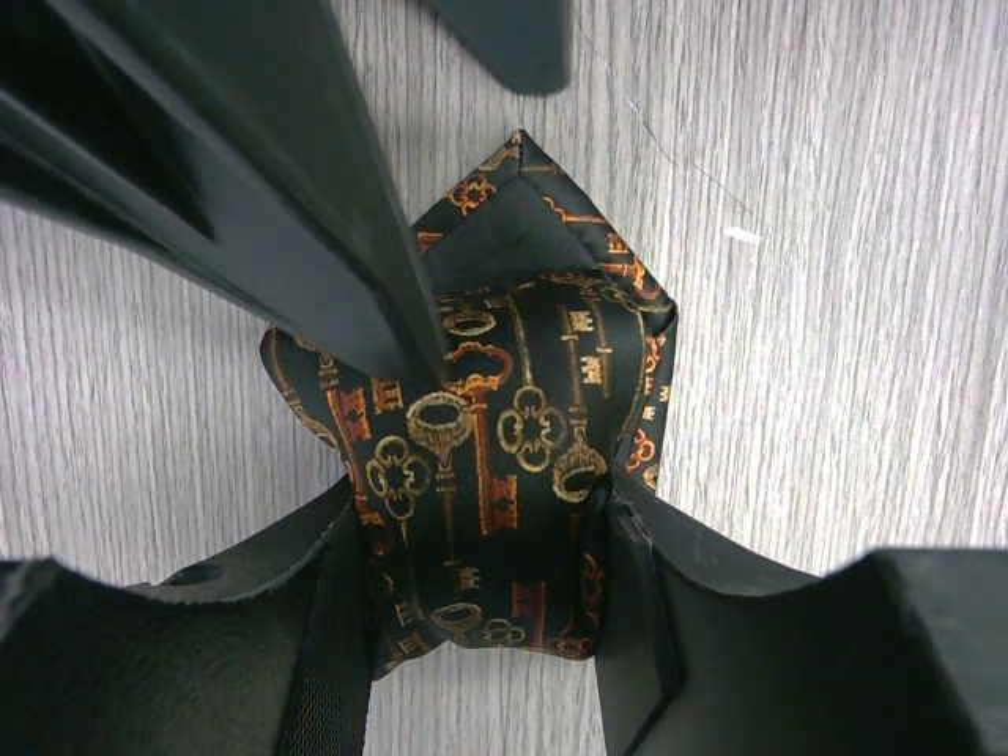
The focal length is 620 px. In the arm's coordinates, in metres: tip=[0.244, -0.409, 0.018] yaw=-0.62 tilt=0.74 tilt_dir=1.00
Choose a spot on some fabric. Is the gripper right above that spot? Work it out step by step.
Fabric: pixel (481, 471)
Going straight down, the gripper lands at: (491, 457)
Error right in the image ≈ 0.001 m
Error up in the image ≈ 0.009 m (as if seen from straight overhead; perspective puts the point's pixel below the landing spot)
Image right, in the arm's axes = (cos(yaw), sin(yaw)) = (cos(-0.62), sin(-0.62)) = (0.814, -0.581)
Image up, in the arm's axes = (-sin(yaw), cos(yaw)) = (0.581, 0.814)
Move = error right × image right + error up × image up = 0.001 × (0.814, -0.581) + 0.009 × (0.581, 0.814) = (0.006, 0.007) m
New position = tip + move = (0.244, -0.409) + (0.006, 0.007) = (0.250, -0.402) m
Length of the move = √(0.006² + 0.007²) = 0.009 m
Lined up (within 0.02 m)? 0.009 < 0.02, so yes
